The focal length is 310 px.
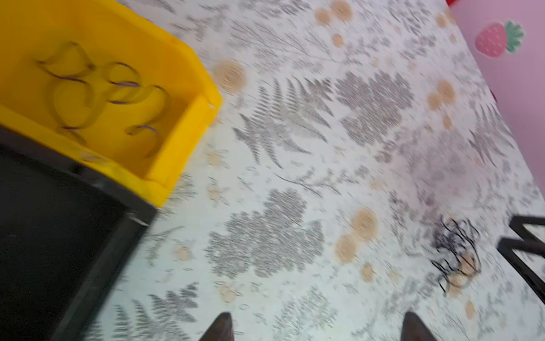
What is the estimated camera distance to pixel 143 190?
10.79 inches

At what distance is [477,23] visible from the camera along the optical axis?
1.832 feet

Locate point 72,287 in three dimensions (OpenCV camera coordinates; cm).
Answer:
(-16.3, 9.0, 29.0)

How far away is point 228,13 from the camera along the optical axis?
1.295 feet

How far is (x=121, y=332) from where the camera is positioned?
0.295 m

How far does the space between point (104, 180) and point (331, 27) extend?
351mm

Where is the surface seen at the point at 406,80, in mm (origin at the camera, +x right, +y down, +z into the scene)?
(218, -136, 462)

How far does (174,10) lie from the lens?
37.4 centimetres

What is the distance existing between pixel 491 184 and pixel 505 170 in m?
0.053

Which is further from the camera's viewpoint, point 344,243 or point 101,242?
point 344,243

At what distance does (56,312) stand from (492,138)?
62.2cm

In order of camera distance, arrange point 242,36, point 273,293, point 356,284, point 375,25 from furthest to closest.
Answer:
1. point 375,25
2. point 242,36
3. point 356,284
4. point 273,293

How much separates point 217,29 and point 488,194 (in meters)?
0.474

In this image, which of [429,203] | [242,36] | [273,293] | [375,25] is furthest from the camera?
[375,25]

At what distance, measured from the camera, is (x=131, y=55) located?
31.9 centimetres

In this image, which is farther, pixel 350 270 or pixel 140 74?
pixel 350 270

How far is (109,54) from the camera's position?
33.4cm

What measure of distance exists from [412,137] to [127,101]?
0.373 m

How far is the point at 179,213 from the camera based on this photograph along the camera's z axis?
329 mm

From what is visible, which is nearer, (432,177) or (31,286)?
(31,286)

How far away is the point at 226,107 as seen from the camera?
366 mm

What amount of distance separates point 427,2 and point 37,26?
1.869 feet

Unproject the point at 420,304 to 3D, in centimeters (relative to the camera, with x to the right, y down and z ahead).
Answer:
(19.4, 16.2, 38.2)
